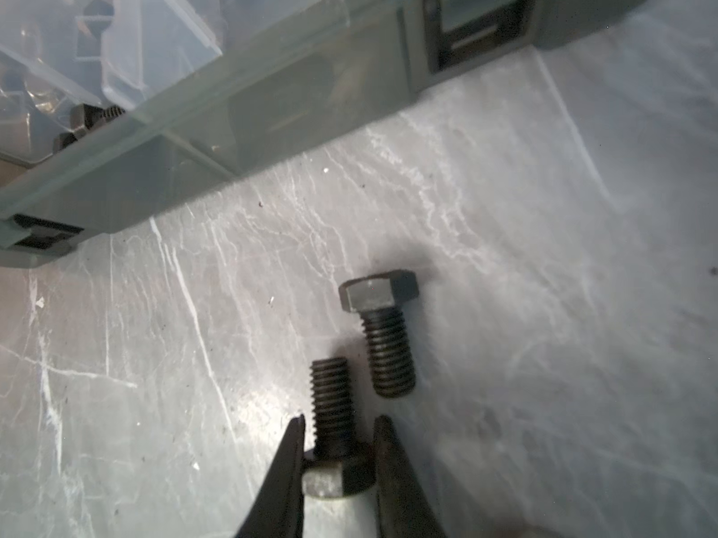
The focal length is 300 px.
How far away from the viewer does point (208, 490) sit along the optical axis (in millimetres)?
116

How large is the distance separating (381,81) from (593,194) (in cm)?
6.9

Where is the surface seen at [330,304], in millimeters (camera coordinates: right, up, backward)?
(-11, -12, -111)

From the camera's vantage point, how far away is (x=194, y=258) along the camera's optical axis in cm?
13.2

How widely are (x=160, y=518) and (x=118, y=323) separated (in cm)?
8.2

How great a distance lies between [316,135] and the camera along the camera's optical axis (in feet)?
0.358

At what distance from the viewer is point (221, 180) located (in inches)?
4.83

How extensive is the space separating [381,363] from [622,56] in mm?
111

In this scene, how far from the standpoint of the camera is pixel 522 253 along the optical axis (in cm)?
9.5

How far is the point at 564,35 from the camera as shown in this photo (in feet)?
0.305

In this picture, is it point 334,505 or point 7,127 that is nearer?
point 334,505

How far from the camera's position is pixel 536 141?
0.319 feet

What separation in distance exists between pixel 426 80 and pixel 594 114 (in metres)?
0.050

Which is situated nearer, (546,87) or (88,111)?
(546,87)

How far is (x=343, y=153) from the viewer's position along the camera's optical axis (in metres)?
0.116

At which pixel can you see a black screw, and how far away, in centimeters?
(333, 400), 9.2 centimeters

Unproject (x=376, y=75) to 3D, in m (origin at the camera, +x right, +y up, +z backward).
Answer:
(0.005, 0.053, -0.087)

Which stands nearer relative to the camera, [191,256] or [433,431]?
[433,431]

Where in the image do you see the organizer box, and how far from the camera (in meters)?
(275, 117), 0.092 meters
